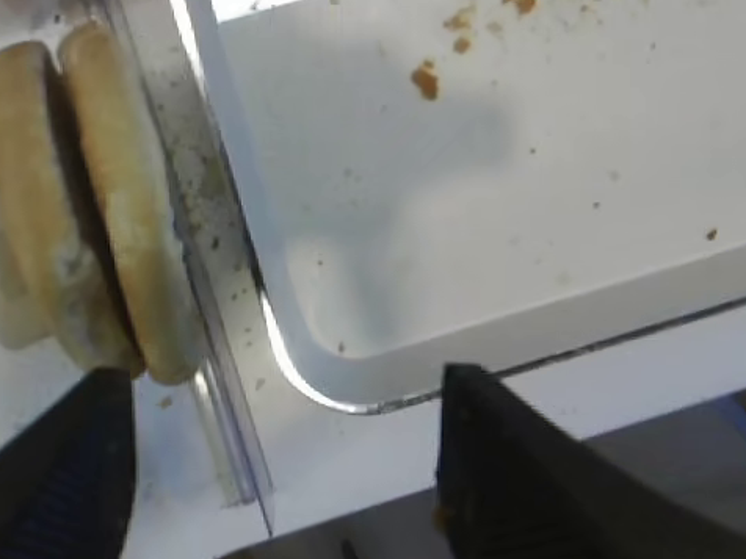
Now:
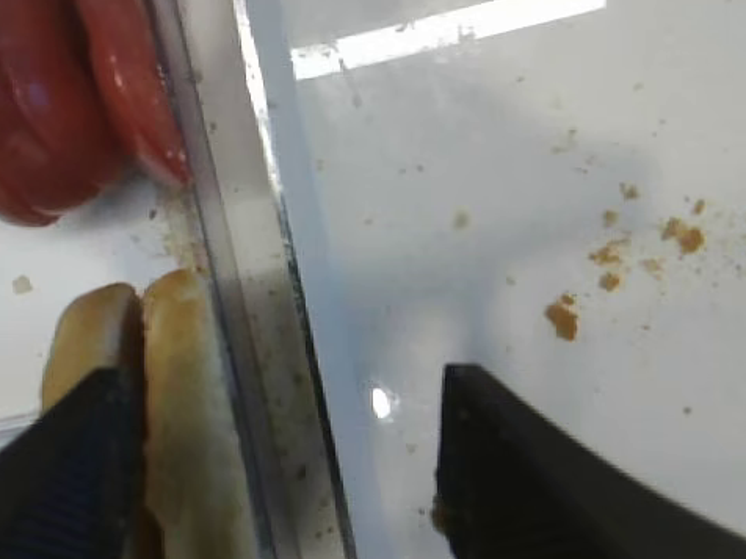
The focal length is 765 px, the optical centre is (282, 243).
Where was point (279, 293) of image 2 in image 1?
[181, 84]
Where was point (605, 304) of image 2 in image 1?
[459, 65]
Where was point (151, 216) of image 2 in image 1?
[55, 21]
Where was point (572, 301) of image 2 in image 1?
[432, 65]
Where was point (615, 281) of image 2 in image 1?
[466, 44]
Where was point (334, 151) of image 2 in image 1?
out of view
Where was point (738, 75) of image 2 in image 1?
out of view
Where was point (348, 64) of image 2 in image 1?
out of view
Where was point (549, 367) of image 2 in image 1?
[418, 125]
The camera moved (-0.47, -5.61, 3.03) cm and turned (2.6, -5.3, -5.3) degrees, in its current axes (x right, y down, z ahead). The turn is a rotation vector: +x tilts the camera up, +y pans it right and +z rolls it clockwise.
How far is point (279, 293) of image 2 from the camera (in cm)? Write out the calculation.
In image 1: (181, 84)
Lens distortion: small
Corrected for the turn = (181, 84) rotated by (-2.6, 5.3, 5.3) degrees = (266, 116)
Disparity in y = 116 - 293 = -177 px
Pixels from centre = 116 - 243 = -127 px
Depth = (focal length * move down - pixels from centre * move ahead) / disparity = (765 * (-5.61) - (-127) * 3.03) / (-177) = (-4291.65 - (-384.81)) / (-177) = -3906.84 / (-177) = 22.1 cm
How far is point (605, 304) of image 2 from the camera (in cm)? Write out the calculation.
In image 1: (459, 65)
Lens distortion: small
Corrected for the turn = (459, 65) rotated by (-2.6, 5.3, 5.3) degrees = (548, 118)
Disparity in y = 118 - 304 = -186 px
Pixels from centre = 118 - 243 = -125 px
Depth = (focal length * move down - pixels from centre * move ahead) / disparity = (765 * (-5.61) - (-125) * 3.03) / (-186) = (-4291.65 - (-378.75)) / (-186) = -3912.9 / (-186) = 21.0 cm
